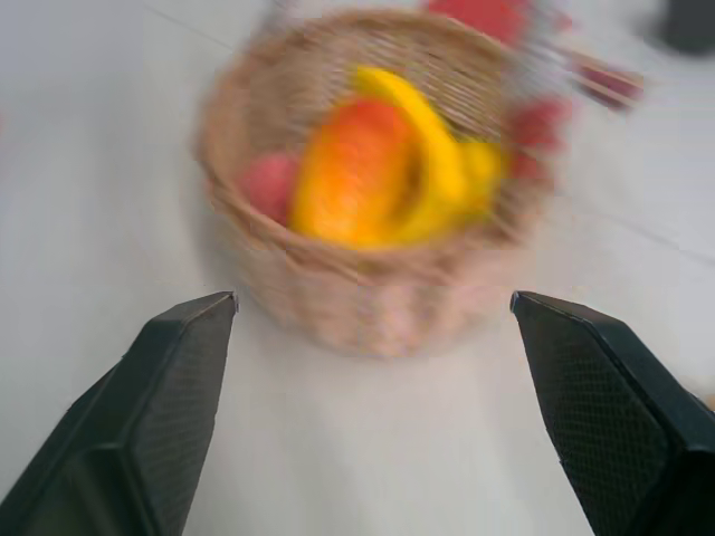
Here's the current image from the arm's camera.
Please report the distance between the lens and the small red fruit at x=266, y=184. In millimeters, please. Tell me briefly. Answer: About 253 millimetres from the camera.
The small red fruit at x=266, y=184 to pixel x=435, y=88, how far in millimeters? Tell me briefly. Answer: It comes to 159 millimetres.
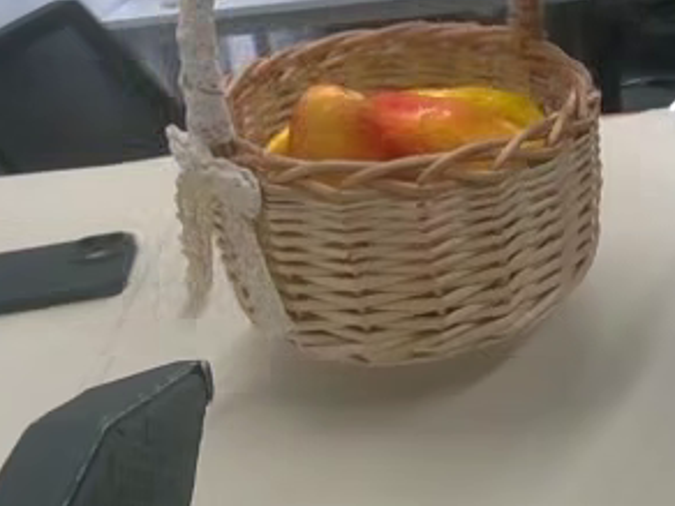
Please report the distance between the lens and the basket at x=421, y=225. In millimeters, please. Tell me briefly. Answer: About 384 millimetres from the camera.
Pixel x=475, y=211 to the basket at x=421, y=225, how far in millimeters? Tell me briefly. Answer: It comes to 24 millimetres.
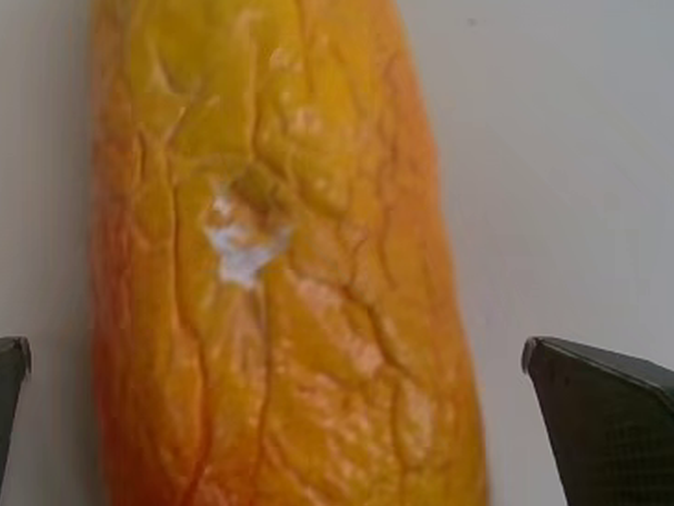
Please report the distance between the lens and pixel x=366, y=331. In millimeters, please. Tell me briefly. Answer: About 77 millimetres from the camera.
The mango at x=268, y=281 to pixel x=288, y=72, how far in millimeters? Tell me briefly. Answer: It comes to 24 millimetres.
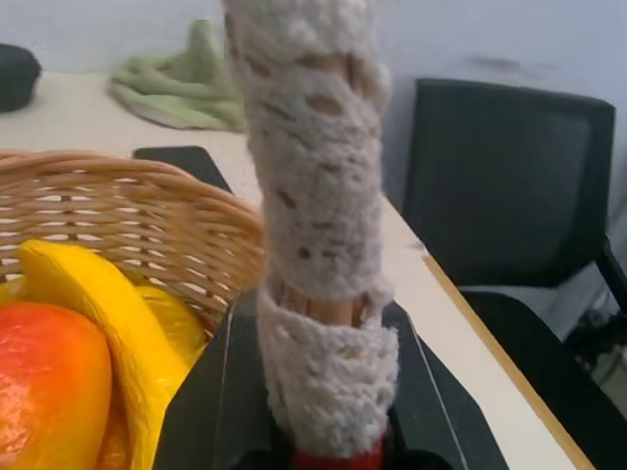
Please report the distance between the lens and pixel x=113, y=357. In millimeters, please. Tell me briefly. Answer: About 161 millimetres from the camera.
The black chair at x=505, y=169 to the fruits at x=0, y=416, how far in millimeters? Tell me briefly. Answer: It comes to 882 millimetres.
